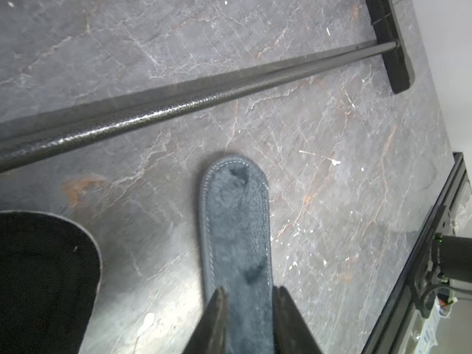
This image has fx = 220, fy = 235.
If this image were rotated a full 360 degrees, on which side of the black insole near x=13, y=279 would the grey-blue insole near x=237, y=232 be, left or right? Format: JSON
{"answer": "right"}
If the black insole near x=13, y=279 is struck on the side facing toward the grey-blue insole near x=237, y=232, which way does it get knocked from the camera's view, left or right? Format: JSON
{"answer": "left"}
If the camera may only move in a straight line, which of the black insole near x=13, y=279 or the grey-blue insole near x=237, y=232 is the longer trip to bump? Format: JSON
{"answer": "the grey-blue insole"}
